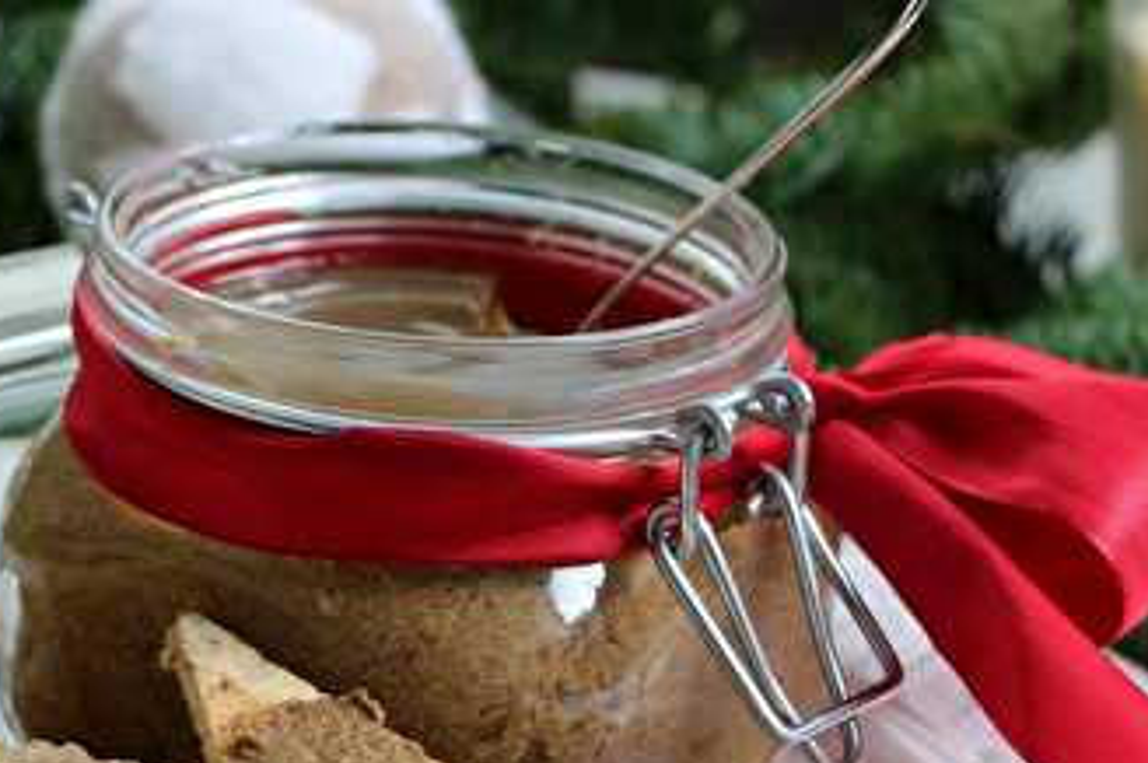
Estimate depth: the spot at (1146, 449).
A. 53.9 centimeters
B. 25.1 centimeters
A
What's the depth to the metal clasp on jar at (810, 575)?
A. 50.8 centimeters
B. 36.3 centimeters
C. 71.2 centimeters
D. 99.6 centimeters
A
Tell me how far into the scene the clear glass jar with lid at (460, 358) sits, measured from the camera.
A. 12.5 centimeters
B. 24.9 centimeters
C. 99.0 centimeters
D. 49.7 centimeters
D
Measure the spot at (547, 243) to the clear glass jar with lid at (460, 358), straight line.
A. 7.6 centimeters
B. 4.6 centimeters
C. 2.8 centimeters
A
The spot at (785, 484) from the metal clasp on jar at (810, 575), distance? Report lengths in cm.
1.2 centimeters
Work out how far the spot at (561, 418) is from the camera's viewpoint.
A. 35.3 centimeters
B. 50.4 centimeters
B
